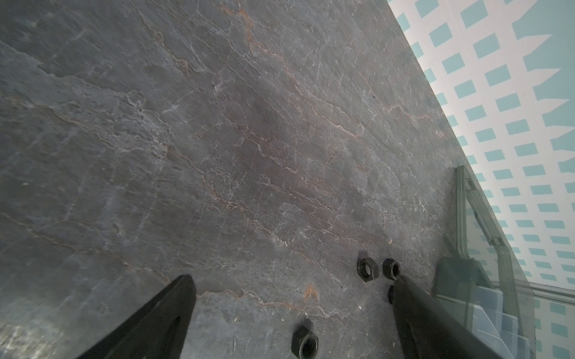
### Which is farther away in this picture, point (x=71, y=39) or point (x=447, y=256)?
In this photo, of point (x=71, y=39) and point (x=447, y=256), the more distant one is point (x=447, y=256).

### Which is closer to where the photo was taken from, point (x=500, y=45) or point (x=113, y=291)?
In this photo, of point (x=500, y=45) and point (x=113, y=291), the one closer to the camera is point (x=113, y=291).

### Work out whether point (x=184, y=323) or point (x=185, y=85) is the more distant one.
From the camera's viewpoint, the farther of point (x=184, y=323) and point (x=185, y=85) is point (x=185, y=85).

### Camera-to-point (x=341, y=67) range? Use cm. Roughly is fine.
The range from the camera to point (x=341, y=67) is 27 centimeters.

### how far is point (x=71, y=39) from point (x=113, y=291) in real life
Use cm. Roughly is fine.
Going straight from point (x=113, y=291) to point (x=71, y=39) covers 15 centimeters.

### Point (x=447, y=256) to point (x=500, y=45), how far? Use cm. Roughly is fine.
The Euclidean distance from point (x=447, y=256) to point (x=500, y=45) measures 36 centimeters.

